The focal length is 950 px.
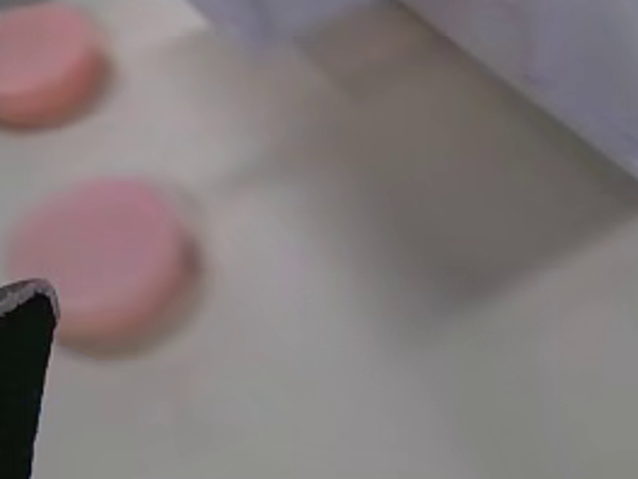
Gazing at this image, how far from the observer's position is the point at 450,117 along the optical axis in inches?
12.59

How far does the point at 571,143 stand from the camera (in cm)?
30.7

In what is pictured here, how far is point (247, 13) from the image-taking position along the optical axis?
9.23 inches

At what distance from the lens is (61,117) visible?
34.0 centimetres

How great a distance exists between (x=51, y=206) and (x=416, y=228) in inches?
4.52

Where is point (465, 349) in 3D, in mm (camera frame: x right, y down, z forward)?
(39, 29, 258)

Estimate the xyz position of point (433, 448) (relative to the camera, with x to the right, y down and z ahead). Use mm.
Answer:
(29, 52, 238)

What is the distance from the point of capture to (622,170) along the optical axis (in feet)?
0.976

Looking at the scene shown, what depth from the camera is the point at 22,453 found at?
0.291 feet

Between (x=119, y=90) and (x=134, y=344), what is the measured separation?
0.118 metres

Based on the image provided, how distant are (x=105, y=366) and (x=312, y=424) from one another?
0.204 feet

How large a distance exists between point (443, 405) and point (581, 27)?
119 mm

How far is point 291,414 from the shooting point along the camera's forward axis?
249 millimetres

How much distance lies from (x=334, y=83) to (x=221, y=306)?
0.103m

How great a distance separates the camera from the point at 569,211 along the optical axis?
28.8 cm

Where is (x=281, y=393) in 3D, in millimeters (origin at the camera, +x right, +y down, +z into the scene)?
(-10, 41, 253)

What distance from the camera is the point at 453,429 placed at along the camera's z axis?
0.241m

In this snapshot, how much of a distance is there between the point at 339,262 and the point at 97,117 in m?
0.114
